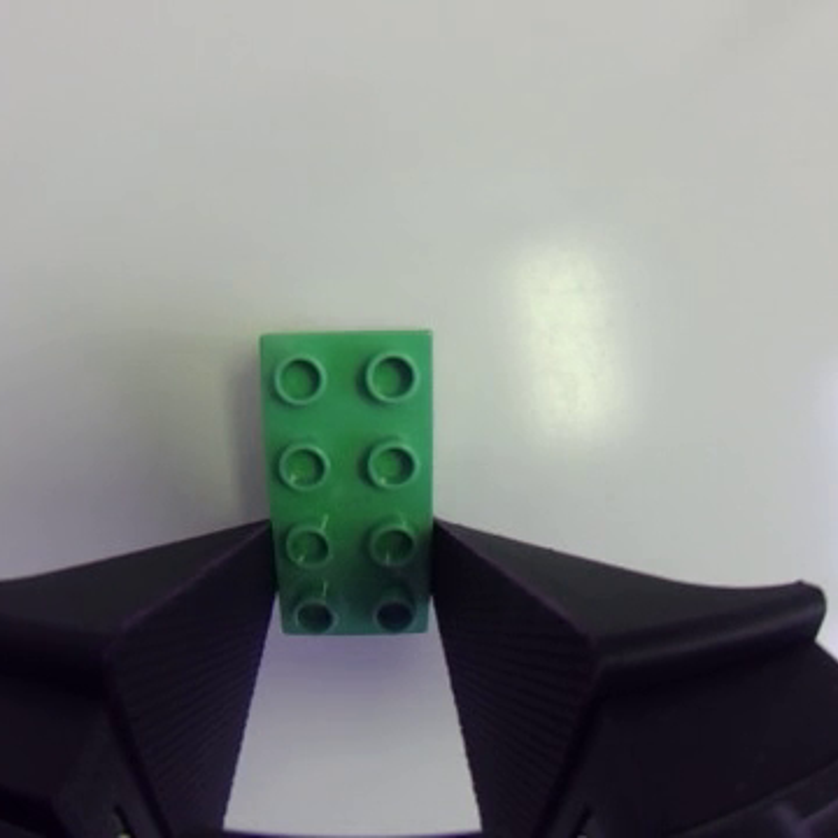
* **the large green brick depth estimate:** 10 centimeters
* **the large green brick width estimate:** 3 centimeters
